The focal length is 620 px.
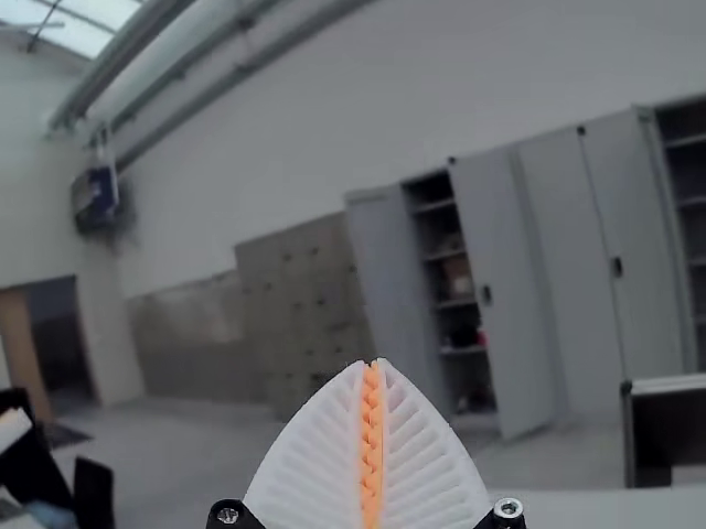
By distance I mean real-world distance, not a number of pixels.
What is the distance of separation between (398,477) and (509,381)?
3.773 m

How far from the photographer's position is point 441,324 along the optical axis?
457.3 cm

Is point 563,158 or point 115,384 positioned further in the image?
point 115,384

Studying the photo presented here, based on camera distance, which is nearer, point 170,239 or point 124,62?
point 124,62

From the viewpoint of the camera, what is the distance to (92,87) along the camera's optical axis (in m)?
6.369

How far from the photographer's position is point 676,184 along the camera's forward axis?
3.329 metres

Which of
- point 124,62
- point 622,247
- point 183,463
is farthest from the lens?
point 124,62

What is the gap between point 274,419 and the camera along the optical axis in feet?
18.592

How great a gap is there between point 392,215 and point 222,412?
3204 millimetres

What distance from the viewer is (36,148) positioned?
6776mm

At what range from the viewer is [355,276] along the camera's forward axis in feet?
14.741

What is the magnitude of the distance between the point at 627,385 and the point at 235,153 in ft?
16.187

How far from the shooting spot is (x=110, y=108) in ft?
23.243

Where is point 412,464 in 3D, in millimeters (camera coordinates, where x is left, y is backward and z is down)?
(-9, -109, 35)

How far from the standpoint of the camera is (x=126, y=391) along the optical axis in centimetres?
779.3

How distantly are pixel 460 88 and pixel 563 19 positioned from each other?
3.202ft

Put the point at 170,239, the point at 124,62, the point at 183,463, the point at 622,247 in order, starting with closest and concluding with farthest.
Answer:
the point at 622,247, the point at 183,463, the point at 124,62, the point at 170,239

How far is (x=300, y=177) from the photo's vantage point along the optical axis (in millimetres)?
5311

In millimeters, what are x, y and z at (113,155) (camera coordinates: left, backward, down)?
(3392, -7583, -1641)

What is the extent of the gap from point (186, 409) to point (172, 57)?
4.040 meters

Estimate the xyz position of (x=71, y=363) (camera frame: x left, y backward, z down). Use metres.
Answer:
(3.800, -7.092, 1.148)

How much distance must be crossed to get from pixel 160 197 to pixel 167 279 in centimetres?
99.4

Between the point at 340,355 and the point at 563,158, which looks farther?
the point at 340,355
